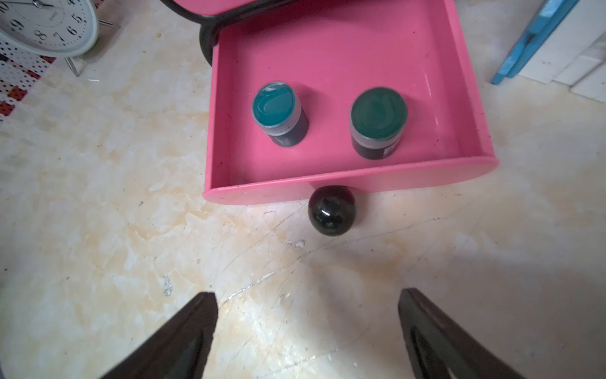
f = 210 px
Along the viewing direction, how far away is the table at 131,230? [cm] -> Estimated at 20 cm.
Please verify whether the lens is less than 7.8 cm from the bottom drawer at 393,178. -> No
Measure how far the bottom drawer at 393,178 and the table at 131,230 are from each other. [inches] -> Around 9 in.
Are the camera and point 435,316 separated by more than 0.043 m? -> Yes
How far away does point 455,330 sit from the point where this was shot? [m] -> About 0.07 m.
